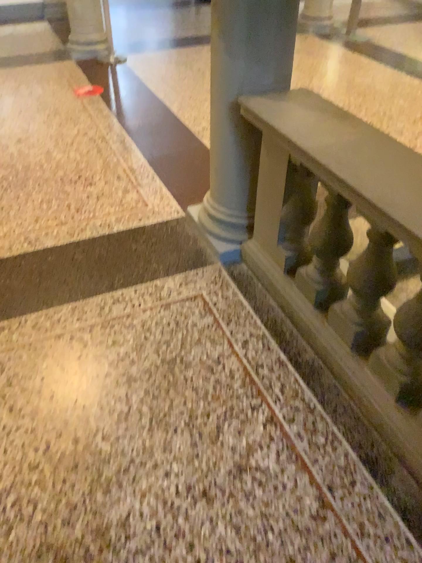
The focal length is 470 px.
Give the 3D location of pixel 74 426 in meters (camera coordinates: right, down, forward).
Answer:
(-0.53, 0.59, 1.83)

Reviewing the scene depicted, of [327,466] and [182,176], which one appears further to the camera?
[182,176]

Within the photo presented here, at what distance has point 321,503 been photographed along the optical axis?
161 centimetres

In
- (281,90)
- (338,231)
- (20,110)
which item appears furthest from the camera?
(20,110)

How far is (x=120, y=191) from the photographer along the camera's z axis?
3225 millimetres

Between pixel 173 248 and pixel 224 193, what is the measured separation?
1.45ft

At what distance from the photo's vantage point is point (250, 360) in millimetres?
2080

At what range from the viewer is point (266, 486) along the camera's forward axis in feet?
5.43

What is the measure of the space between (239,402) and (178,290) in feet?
2.42

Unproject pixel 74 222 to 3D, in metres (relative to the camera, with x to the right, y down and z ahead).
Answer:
(-0.84, -0.33, 2.92)

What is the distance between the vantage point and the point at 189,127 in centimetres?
398

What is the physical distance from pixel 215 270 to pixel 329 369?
0.84m

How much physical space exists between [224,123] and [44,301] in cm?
126

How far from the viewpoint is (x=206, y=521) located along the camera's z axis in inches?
61.5

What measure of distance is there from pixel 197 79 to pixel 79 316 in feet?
11.3

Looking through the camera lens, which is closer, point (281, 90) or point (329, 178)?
point (329, 178)

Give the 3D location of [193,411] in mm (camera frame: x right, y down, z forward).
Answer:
(-67, 545, 1886)

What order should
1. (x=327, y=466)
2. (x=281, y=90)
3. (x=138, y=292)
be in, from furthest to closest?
(x=138, y=292) → (x=281, y=90) → (x=327, y=466)

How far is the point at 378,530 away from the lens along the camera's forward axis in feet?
5.04

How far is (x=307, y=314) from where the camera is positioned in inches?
82.9

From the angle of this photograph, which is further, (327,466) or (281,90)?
(281,90)

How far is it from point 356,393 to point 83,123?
3497 millimetres

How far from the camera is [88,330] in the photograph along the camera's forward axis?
222 centimetres
